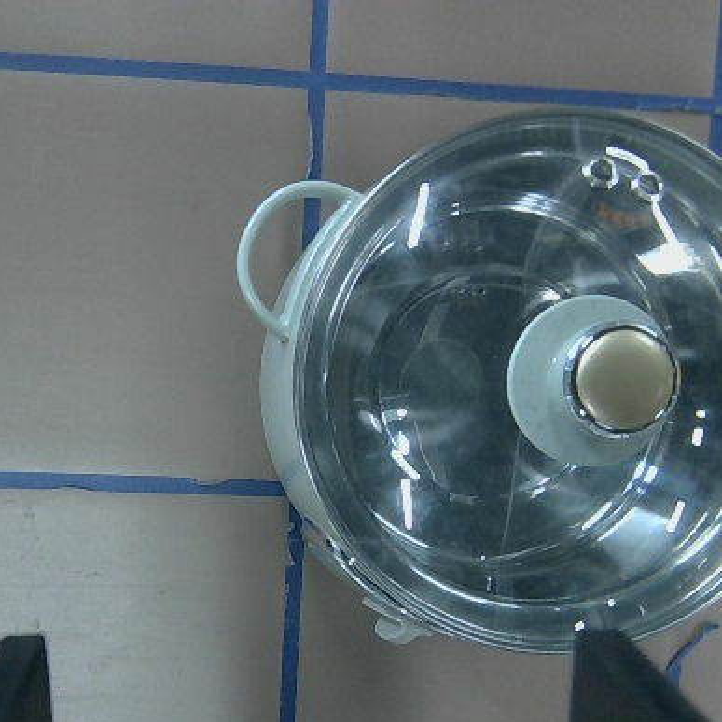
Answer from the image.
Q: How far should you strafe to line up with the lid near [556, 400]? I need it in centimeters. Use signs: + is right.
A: 10.4
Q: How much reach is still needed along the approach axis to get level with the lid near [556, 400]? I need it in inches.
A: 7.4
